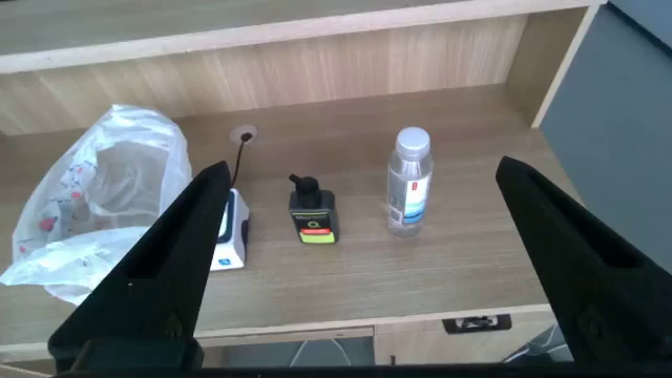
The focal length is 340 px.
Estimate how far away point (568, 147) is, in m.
1.484
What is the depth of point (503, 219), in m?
0.547
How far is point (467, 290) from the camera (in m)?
0.490
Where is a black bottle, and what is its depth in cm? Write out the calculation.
Pixel: (311, 201)
Endpoints: (289, 208), (335, 208)
Size in the image = 335 - 289 = 46 px
Physical size ≈ 6.4 cm
Depth = focal length · physical size / size in the image = 340 · 6.4 / 46 = 47.3 cm
